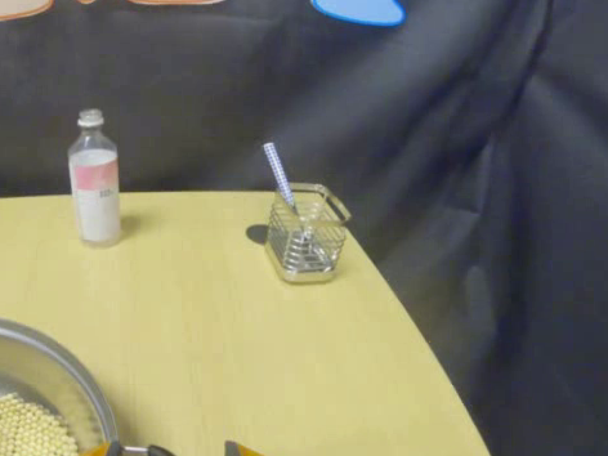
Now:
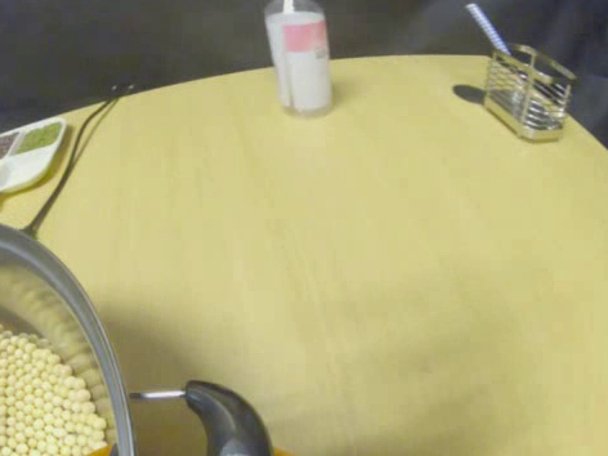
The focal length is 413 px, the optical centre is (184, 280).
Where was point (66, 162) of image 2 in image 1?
out of view
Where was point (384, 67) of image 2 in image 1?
[200, 202]
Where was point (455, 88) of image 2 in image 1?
[253, 227]
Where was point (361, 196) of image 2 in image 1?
[83, 319]
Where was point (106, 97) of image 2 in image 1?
out of view
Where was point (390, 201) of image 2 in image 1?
[103, 327]
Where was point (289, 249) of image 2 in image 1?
hidden
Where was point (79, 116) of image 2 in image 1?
out of view
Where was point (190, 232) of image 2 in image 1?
out of view
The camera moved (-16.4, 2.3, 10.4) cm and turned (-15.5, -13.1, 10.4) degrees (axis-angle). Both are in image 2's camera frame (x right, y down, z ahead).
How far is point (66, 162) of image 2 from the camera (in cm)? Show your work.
In image 1: out of view, so can't triangulate
Depth: about 49.0 cm
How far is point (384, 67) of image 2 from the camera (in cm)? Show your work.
In image 1: (200, 202)
Lens distortion: too large to triangulate
Depth: about 47.4 cm
